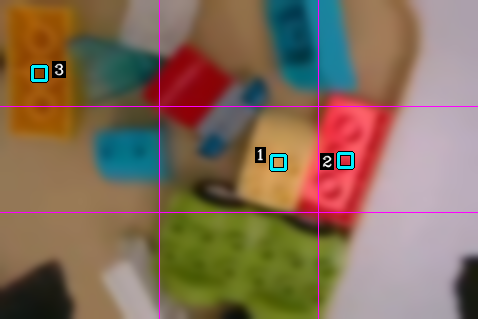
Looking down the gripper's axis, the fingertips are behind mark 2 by 138mm.
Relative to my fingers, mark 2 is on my right.
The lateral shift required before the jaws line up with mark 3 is 113mm left.
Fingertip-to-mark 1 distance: 143mm.
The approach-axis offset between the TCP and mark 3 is 147mm.
